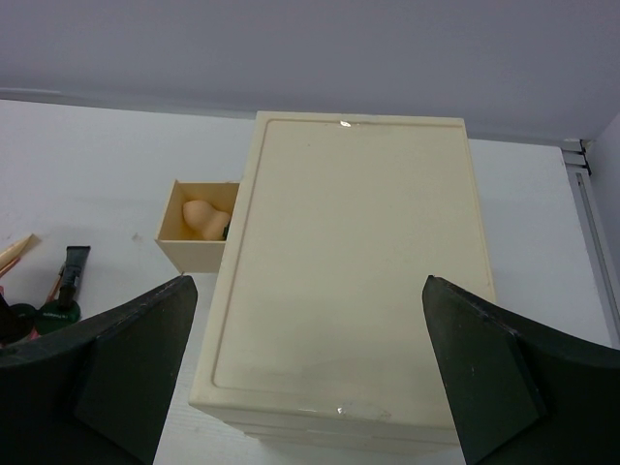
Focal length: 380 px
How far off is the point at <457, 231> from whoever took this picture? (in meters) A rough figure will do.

The camera is 0.25 m from the point at <457, 231>.

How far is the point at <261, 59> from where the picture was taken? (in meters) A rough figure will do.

I'd say 0.59 m.

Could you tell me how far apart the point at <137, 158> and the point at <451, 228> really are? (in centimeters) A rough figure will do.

Estimated: 54 cm.

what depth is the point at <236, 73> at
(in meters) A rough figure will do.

It's 0.62 m away.

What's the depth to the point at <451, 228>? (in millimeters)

253 mm.

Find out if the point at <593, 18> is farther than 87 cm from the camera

no

